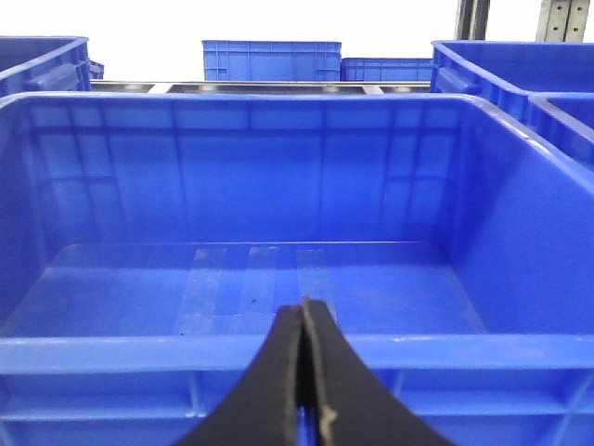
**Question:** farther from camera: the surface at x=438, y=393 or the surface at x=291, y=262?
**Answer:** The surface at x=291, y=262.

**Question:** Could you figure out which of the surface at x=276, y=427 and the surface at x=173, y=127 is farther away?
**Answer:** The surface at x=173, y=127.

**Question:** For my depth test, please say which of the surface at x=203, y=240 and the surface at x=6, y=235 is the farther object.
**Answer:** The surface at x=203, y=240.

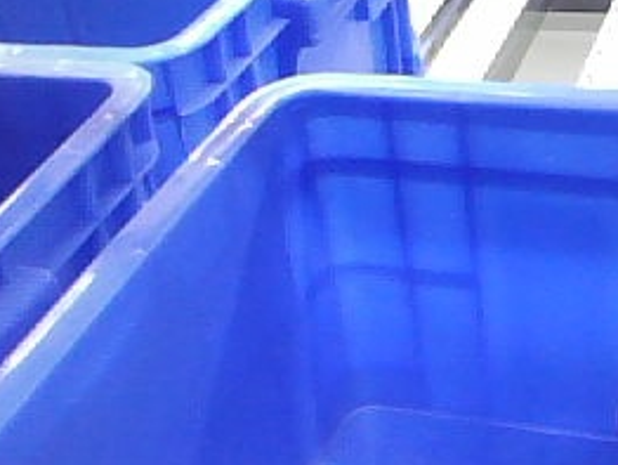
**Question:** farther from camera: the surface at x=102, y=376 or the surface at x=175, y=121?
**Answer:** The surface at x=175, y=121.

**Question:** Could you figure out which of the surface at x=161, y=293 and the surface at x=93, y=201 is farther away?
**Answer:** The surface at x=93, y=201.

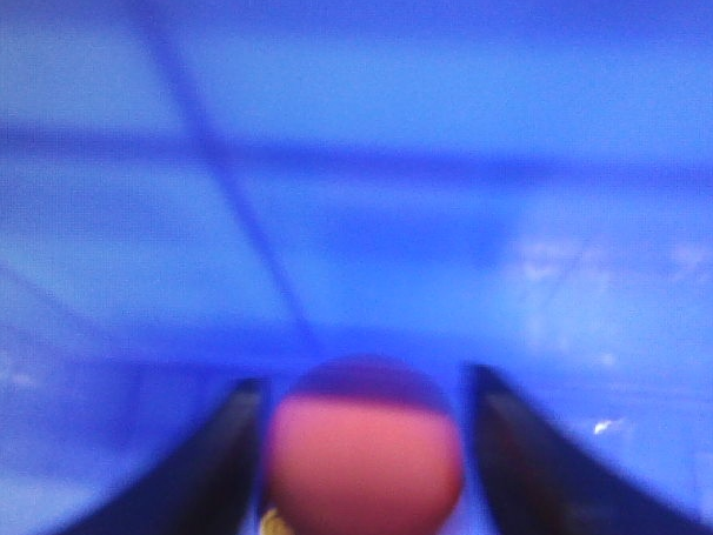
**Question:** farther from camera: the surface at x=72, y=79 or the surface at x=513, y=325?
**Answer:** The surface at x=513, y=325.

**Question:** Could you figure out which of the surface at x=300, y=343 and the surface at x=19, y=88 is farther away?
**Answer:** The surface at x=300, y=343.

